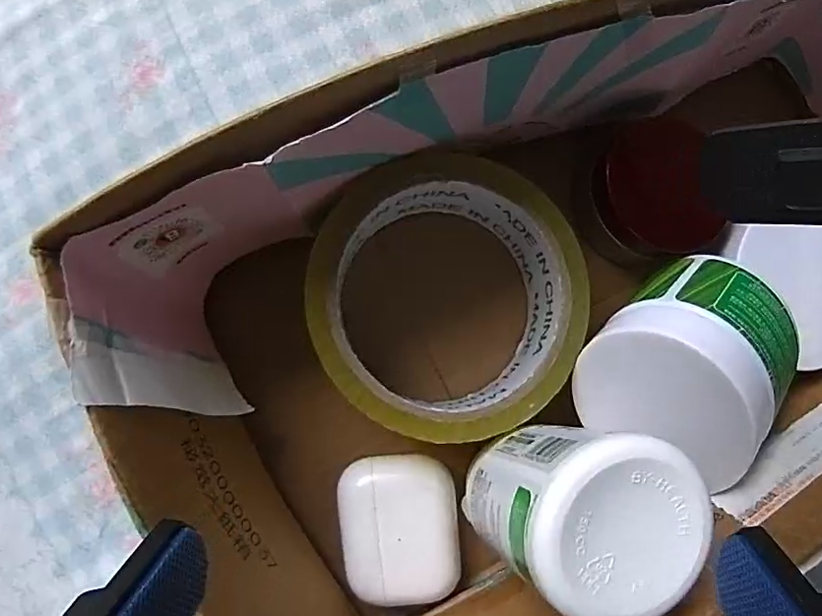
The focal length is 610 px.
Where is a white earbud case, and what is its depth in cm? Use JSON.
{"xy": [398, 527], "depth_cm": 21.2}
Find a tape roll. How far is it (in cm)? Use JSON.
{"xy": [450, 296], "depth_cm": 23.3}
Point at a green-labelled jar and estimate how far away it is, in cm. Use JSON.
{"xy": [691, 370], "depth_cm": 17.0}
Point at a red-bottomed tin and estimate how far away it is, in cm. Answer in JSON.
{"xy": [657, 198], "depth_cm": 20.6}
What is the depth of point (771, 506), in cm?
17.4
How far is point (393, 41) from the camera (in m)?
0.231
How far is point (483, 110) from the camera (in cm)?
18.1
